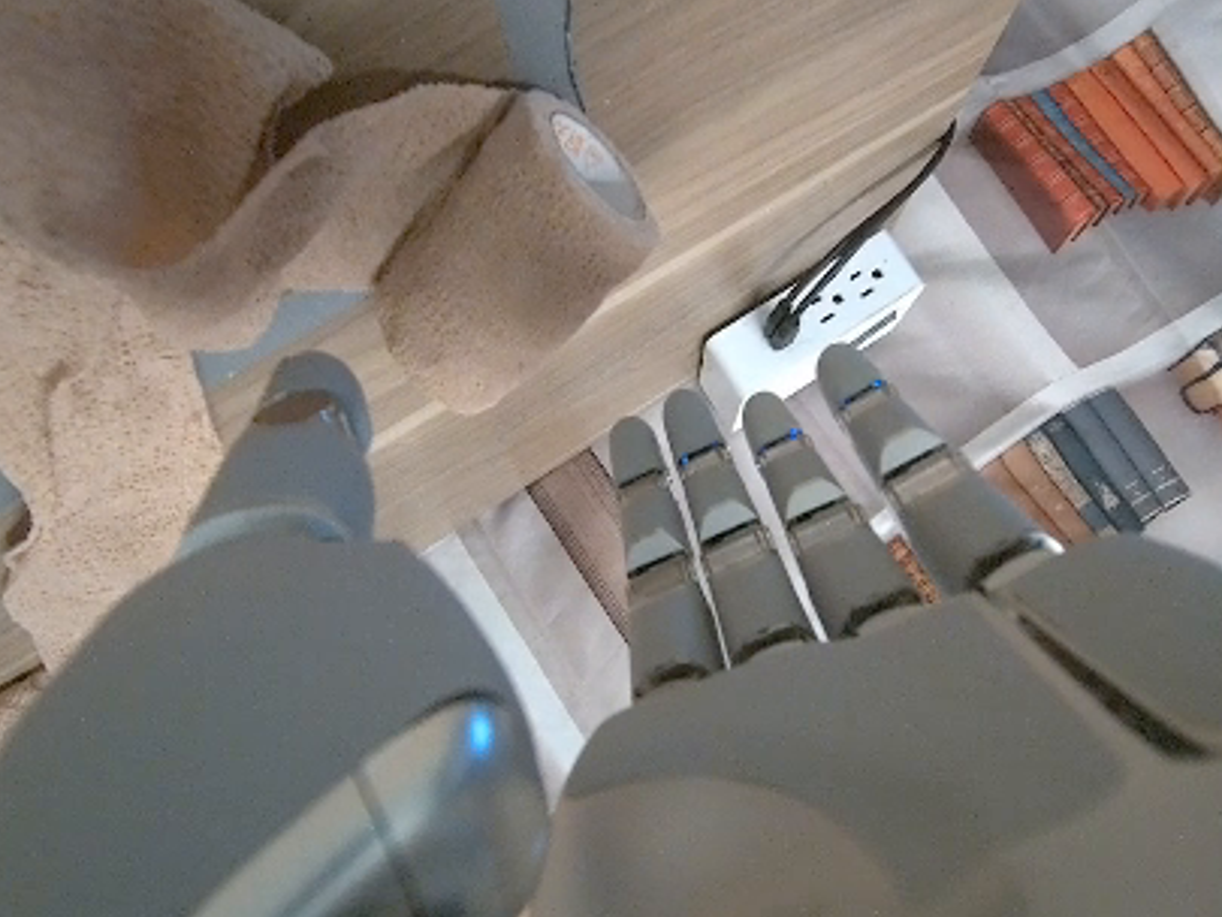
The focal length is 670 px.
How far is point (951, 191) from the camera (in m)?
0.465
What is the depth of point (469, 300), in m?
0.178
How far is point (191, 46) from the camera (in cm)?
11.3
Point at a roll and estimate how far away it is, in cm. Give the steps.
Position in the image: (538, 233)
Opposite edges: (399, 359), (610, 147)
Size in the image = sqrt((610 - 399)**2 + (359 - 147)**2) = 299 px
Real size ~ 8.0 cm
Depth = focal length * real size / size in the image = 670 * 8.0 / 299 = 17.9 cm
